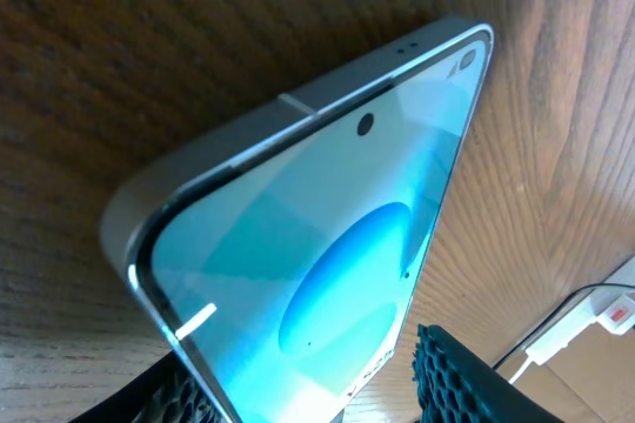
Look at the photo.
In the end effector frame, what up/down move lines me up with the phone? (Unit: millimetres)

Shift 45 millimetres up to line up.

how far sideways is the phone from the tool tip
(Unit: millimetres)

6 millimetres to the left, roughly.

